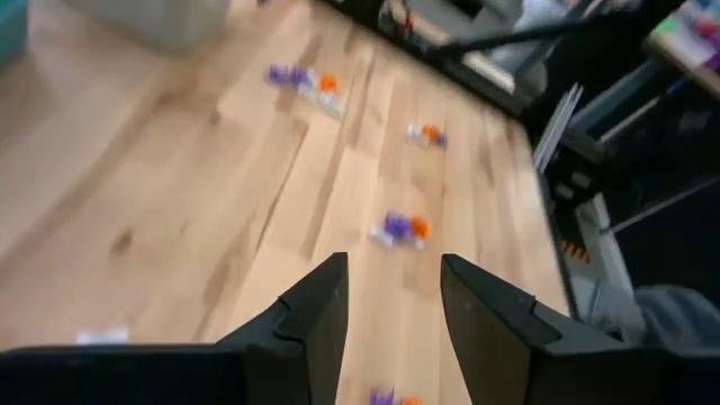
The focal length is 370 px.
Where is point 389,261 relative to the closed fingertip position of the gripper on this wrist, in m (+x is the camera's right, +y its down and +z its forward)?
(0.015, 0.033, 0.233)

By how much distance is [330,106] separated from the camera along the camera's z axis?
43.0 centimetres

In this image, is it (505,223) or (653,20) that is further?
(653,20)

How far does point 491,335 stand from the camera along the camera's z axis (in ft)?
0.242

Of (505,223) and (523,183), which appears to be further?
(523,183)

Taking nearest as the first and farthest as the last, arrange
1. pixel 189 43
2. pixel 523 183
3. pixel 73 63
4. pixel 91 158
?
pixel 91 158, pixel 73 63, pixel 189 43, pixel 523 183

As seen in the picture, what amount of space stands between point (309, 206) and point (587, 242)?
8.232 ft

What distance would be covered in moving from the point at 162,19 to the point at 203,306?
0.258 meters

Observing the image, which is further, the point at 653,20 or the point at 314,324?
the point at 653,20

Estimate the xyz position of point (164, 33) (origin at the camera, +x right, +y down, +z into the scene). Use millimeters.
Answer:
(-184, -160, 334)

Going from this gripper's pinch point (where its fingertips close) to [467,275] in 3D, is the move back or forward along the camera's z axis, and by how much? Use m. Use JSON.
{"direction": "back", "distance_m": 0.020}

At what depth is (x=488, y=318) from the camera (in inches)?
2.92

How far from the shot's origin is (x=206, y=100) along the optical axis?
34.3 cm

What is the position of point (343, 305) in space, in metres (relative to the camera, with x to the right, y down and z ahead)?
(-0.005, 0.025, 0.092)

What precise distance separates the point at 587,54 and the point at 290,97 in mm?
474

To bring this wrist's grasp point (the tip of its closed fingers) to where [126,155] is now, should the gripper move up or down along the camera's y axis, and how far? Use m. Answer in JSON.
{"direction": "up", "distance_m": 0.057}

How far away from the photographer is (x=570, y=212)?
791mm

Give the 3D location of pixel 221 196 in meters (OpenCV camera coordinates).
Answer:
(-0.116, -0.008, 0.296)

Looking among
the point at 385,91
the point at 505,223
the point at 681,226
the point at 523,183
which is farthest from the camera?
the point at 681,226

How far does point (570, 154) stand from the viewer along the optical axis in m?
0.686

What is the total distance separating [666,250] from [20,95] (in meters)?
2.750

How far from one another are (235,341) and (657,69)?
2535 millimetres

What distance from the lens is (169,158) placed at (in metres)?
0.291

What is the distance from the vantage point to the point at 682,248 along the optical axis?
203.1 centimetres

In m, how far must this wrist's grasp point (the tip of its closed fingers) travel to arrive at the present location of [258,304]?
0.182

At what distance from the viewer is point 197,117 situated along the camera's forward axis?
1.073 feet

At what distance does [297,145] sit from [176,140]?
0.365ft
